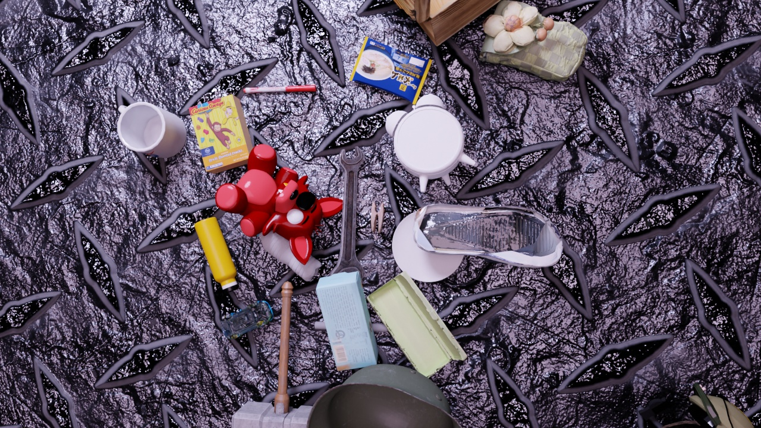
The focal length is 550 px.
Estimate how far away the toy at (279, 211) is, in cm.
99.4
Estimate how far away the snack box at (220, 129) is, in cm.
104.5
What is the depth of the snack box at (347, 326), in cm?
98.4
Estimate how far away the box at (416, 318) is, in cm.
97.9
